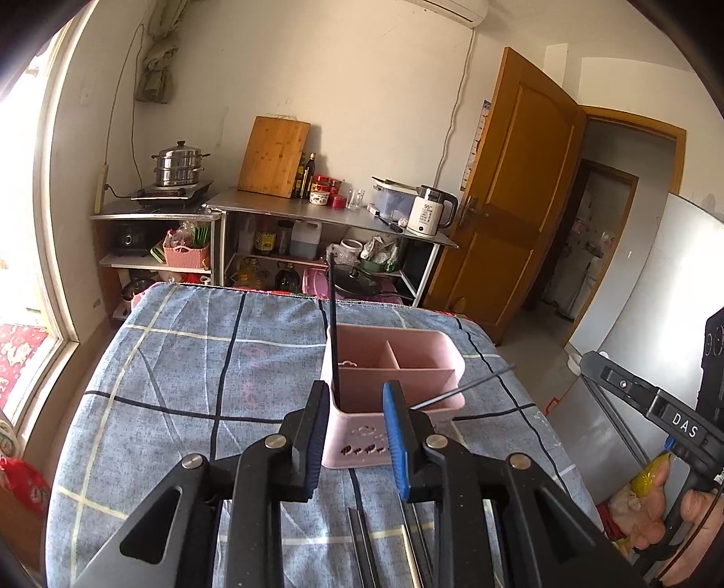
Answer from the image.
Query: What's the 3D distance point (464, 231) to point (433, 223) (feet)?
Result: 0.9 ft
Query: What's the distance to point (495, 112) from the camera position (feet)?
Result: 3.3 ft
Query: dist point (495, 112) to point (302, 138) (feet)?
Result: 3.4 ft
